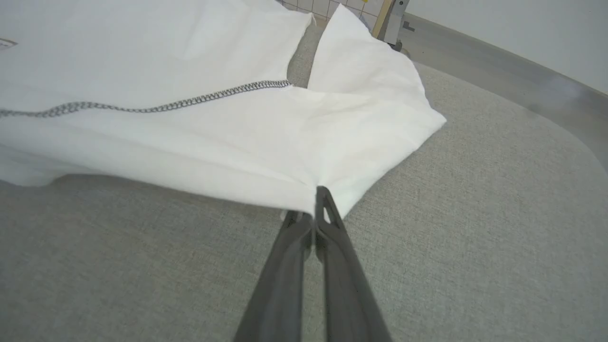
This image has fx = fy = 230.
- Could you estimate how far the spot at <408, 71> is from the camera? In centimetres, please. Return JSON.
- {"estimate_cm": 21.2}
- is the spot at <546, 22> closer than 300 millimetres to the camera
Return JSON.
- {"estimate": false}
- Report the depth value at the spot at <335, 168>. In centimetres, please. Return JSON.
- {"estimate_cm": 15.1}
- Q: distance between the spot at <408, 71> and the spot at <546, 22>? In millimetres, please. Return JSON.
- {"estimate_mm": 834}
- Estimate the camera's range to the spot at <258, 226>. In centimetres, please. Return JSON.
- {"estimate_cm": 16.3}
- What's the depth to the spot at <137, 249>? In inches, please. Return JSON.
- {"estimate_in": 5.9}
